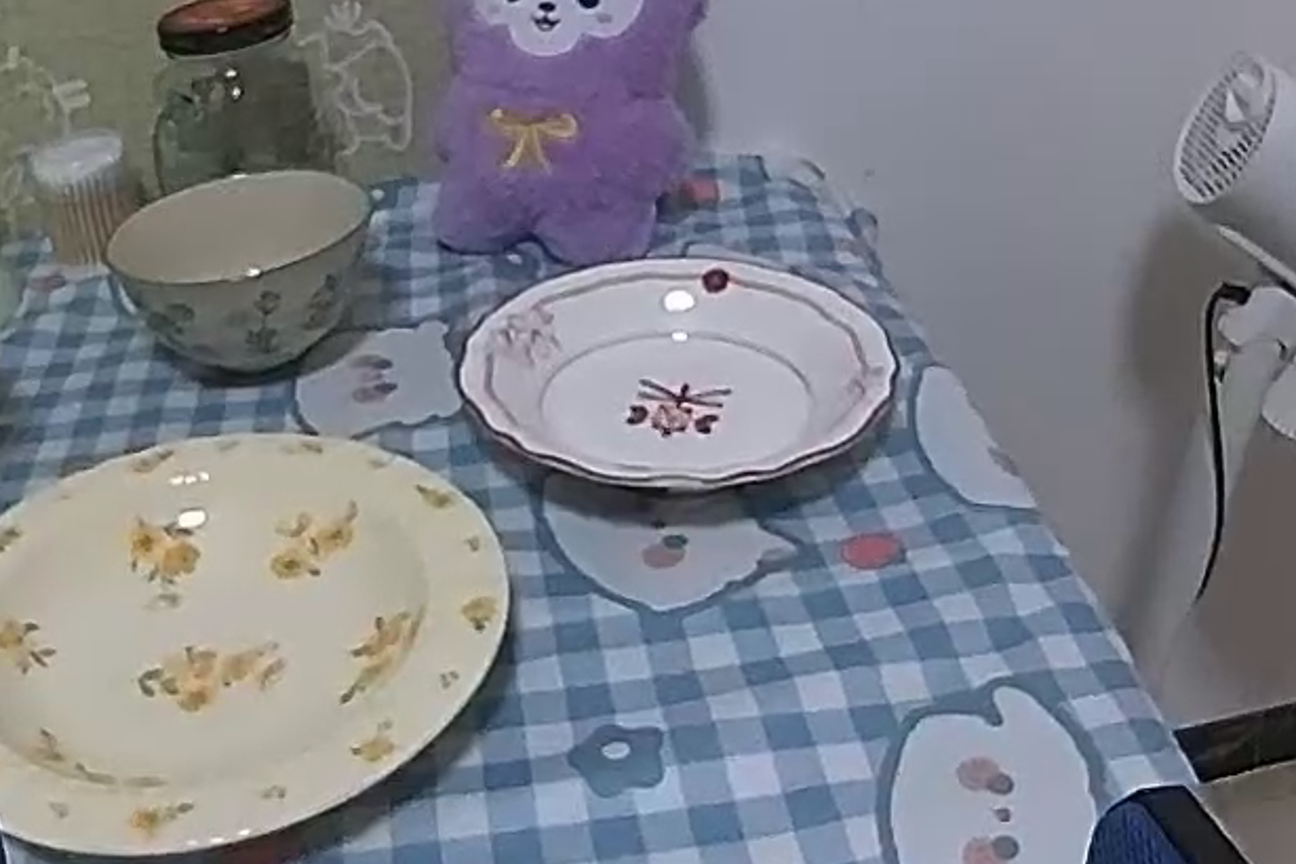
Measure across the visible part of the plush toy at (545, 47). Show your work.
True size ≈ 11.5 cm
Endpoints: (456, 39), (681, 60)
Size in the image = √((681 - 456)² + (60 - 39)²) = 226 px
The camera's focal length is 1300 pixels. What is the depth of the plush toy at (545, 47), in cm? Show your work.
Depth = focal length × true size / size in the image = 1300 × 11.5 / 226 = 66.2 cm
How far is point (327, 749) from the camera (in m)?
0.355
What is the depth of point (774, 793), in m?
0.371
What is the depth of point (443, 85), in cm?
73.8
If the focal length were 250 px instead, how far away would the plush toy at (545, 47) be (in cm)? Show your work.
Depth = focal length × true size / size in the image = 250 × 11.5 / 226 = 12.7 cm
